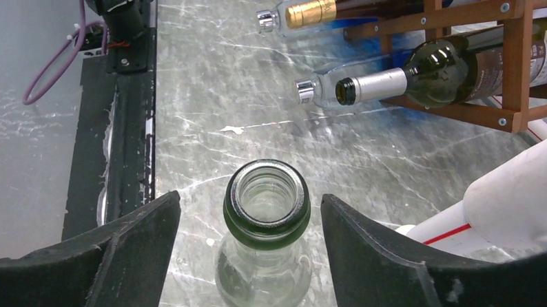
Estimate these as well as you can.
Input: After turning the image 90 degrees counterclockwise, is the dark open-mouthed bottle at (450, 72) above or below the silver cap at (302, 84)?
A: below
B: above
Output: B
Input: In pixel coordinates, is x of the silver cap at (302, 84) minus x of the dark open-mouthed bottle at (450, 72) negative or positive?
A: negative
B: positive
Output: A
